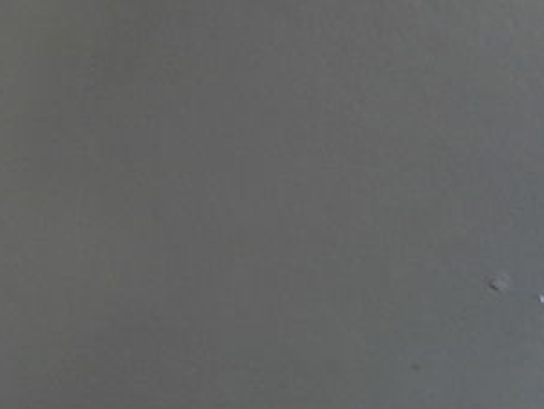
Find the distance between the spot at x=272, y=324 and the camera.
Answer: roughly 29.8 cm
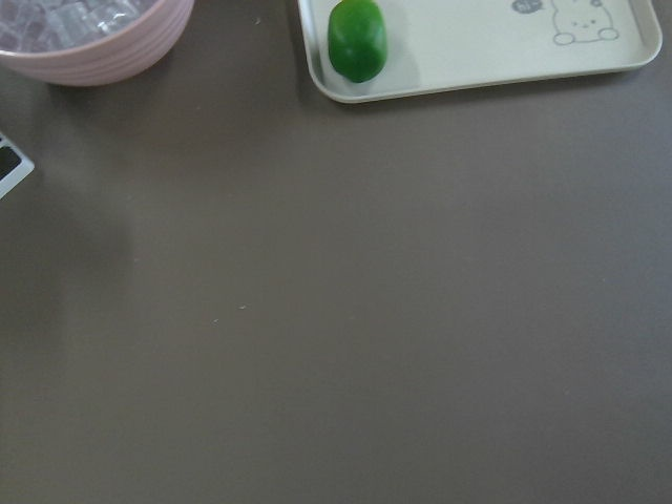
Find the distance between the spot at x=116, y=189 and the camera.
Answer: roughly 38.8 cm
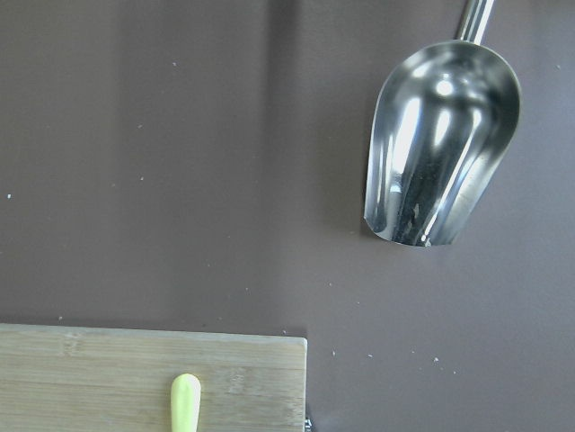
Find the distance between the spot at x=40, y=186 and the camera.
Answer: roughly 34.3 cm
